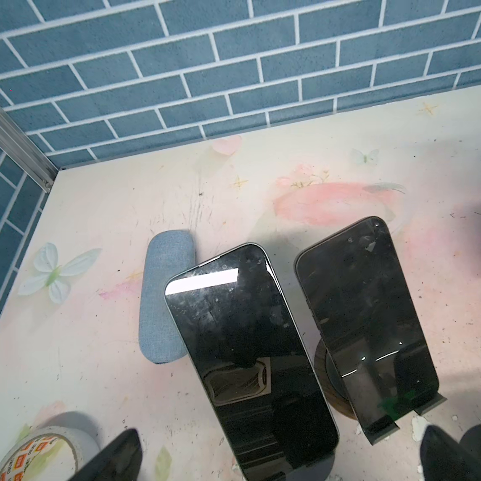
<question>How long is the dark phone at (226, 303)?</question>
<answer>Around 142 mm</answer>
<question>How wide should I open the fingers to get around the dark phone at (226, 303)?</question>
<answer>Around 69 mm</answer>
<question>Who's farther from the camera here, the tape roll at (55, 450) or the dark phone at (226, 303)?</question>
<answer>The tape roll</answer>
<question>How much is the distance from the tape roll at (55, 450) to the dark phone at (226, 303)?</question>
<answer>Around 265 mm</answer>
